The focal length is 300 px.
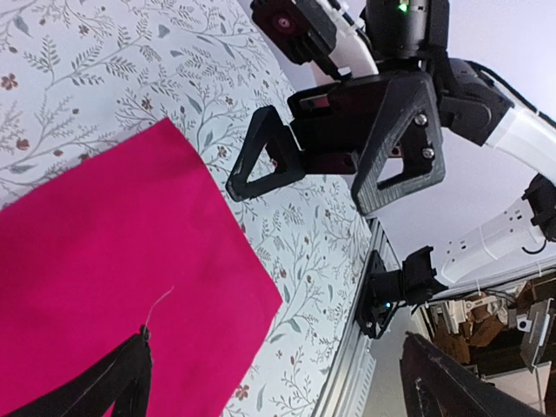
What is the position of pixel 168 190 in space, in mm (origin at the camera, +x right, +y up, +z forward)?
(-97, 13, 258)

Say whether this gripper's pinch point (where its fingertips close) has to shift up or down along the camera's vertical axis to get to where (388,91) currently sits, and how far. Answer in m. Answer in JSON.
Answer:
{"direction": "up", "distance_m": 0.113}

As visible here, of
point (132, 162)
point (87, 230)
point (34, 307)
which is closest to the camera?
point (34, 307)

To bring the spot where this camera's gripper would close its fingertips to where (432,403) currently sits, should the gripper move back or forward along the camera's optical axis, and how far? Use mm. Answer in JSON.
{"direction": "back", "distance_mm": 20}

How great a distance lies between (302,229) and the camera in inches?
16.73

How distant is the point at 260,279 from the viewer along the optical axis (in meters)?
0.313

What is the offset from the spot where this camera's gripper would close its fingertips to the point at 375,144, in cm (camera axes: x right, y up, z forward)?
(4.7, 8.0, 3.9)

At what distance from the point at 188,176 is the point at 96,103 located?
11.5 centimetres

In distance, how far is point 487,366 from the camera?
265.7cm

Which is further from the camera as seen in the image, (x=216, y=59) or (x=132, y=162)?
(x=216, y=59)

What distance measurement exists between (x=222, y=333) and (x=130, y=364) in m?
0.185

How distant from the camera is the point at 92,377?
0.199ft

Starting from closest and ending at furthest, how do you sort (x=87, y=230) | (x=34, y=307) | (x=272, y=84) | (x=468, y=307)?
1. (x=34, y=307)
2. (x=87, y=230)
3. (x=272, y=84)
4. (x=468, y=307)

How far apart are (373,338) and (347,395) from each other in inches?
5.43

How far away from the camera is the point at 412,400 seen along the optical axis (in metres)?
0.078

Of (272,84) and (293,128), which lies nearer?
(293,128)

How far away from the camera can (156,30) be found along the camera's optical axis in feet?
1.024

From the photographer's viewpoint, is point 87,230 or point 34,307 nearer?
point 34,307

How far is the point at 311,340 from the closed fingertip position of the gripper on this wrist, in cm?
29.7

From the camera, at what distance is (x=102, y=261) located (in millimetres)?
189

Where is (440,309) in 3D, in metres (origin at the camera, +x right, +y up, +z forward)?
(0.739, -0.472, 1.133)

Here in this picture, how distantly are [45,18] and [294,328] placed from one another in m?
0.445

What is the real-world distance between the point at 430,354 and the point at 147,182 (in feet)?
0.789

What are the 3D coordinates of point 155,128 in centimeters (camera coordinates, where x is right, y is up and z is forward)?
(-11.7, 7.4, 26.6)

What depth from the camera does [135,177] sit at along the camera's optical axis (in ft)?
0.769

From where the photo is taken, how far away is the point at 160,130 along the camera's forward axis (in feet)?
0.884
